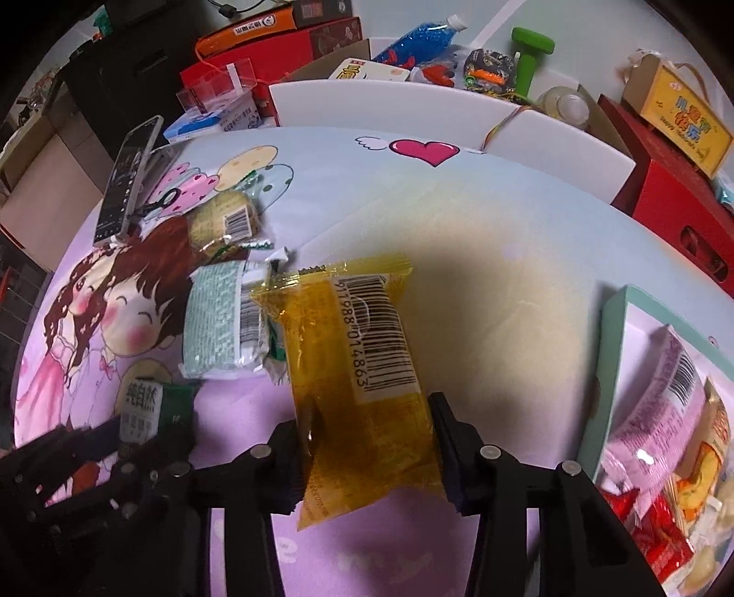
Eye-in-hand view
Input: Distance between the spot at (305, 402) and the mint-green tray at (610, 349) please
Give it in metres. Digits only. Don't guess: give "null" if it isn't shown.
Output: 0.151
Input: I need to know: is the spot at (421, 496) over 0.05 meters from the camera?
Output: yes
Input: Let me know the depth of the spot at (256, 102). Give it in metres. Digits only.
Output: 0.349
